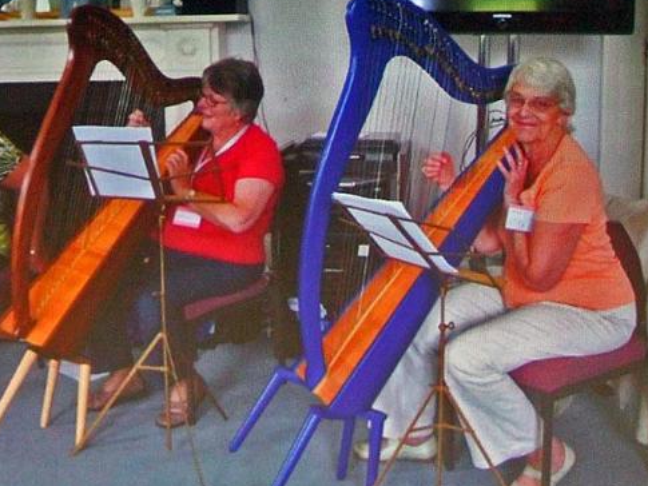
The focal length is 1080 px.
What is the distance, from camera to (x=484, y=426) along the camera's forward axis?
235 centimetres

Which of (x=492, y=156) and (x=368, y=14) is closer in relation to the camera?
(x=368, y=14)

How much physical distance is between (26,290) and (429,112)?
1.82 metres

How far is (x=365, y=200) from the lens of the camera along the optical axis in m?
1.95

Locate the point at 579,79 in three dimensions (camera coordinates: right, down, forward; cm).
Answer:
(88, -57, 374)

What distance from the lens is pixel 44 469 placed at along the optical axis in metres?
2.64

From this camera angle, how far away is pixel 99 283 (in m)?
2.68

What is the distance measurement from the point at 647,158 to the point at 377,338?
5.84ft

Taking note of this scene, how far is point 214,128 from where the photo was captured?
2.91 metres

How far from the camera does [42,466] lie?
105 inches

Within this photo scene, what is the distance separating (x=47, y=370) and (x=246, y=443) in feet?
2.91

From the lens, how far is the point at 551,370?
2.30 m

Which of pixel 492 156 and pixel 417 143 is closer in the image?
pixel 492 156

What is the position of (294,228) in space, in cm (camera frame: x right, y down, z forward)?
(-9, -4, 337)

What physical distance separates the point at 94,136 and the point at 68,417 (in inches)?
36.9

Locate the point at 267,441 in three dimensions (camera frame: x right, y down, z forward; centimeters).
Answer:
(-15, 52, 281)

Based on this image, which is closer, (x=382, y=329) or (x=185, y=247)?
(x=382, y=329)

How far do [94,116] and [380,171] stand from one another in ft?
4.08

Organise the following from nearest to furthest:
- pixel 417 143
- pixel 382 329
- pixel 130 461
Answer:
pixel 382 329, pixel 130 461, pixel 417 143

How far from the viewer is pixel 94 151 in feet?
8.03

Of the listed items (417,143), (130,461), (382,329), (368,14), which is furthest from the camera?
(417,143)

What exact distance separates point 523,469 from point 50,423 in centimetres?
128

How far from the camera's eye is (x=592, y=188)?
2.33 m
